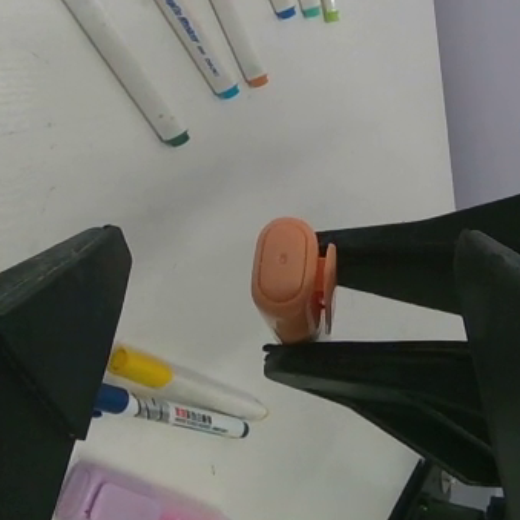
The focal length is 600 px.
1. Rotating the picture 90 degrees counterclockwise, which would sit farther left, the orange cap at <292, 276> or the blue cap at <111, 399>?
the orange cap
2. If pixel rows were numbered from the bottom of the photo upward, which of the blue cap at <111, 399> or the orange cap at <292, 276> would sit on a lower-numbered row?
the blue cap
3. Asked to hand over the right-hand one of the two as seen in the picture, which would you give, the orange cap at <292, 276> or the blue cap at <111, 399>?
the orange cap
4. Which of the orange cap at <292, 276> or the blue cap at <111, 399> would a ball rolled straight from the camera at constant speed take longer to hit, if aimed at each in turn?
the blue cap
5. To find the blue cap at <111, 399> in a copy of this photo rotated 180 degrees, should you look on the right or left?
right
